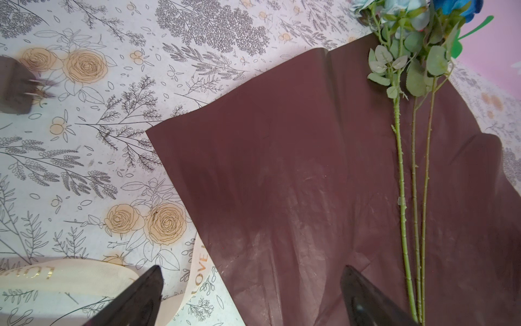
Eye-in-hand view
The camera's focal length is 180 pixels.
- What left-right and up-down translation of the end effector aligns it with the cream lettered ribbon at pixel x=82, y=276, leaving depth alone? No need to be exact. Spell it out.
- left one hundred forty-nine millimetres, down sixty-one millimetres
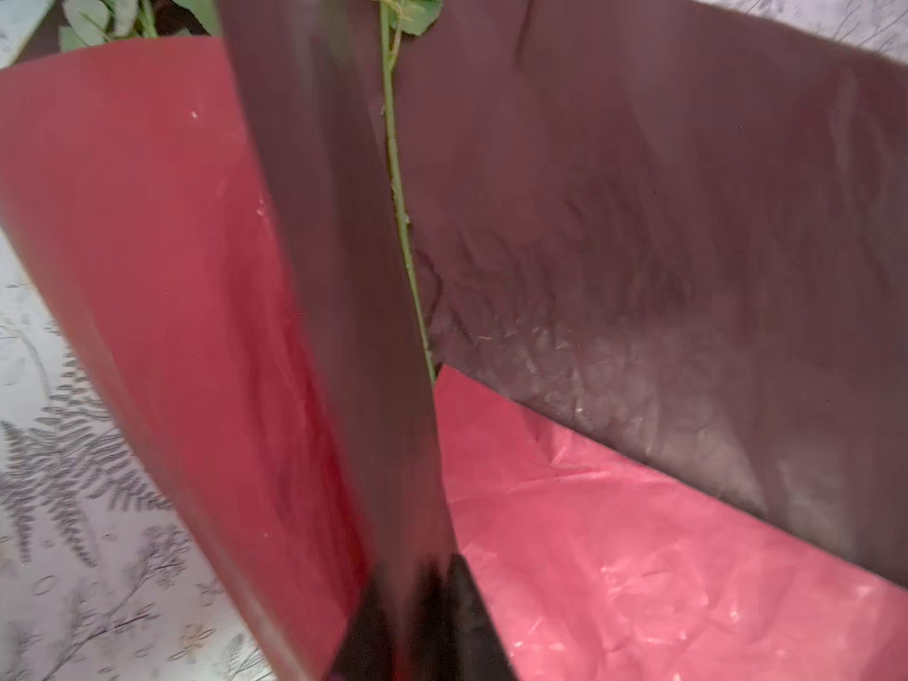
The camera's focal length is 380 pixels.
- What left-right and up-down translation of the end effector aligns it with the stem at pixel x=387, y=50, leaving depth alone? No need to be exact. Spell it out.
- left eighteen millimetres, up one hundred thirty-eight millimetres
